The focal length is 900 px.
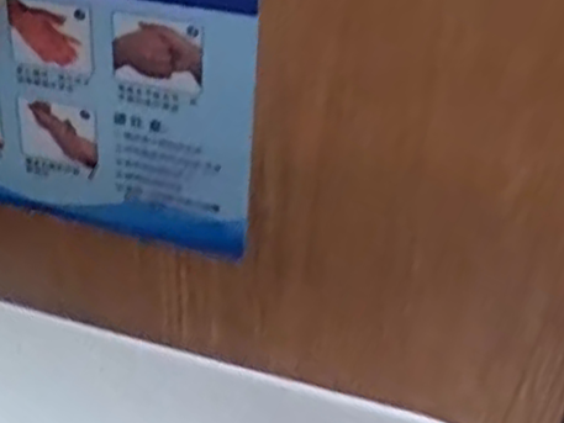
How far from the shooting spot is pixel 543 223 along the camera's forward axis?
0.499m

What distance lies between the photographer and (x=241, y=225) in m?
0.538

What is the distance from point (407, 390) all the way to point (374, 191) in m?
0.136

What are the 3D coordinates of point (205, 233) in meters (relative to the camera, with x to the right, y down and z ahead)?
(-0.047, 0.013, 0.549)

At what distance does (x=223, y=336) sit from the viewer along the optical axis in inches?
22.97

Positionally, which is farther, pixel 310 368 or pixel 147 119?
pixel 310 368

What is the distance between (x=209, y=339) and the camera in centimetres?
58.8

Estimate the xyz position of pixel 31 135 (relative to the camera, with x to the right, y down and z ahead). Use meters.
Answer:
(-0.155, -0.047, 0.544)

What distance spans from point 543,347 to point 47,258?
1.007 feet

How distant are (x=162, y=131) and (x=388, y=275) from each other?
6.02 inches

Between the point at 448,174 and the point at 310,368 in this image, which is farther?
the point at 310,368

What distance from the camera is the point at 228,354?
1.929 ft

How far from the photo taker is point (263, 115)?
49.2 centimetres

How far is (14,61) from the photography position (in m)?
0.517

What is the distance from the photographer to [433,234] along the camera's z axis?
513 mm

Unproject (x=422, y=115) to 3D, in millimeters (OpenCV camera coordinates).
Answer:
(71, -50, 474)

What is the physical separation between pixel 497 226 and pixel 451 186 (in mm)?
34

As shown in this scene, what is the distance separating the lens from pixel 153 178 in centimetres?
53.8

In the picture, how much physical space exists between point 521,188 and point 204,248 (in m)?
0.185

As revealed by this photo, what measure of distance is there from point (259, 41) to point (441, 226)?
0.466 ft
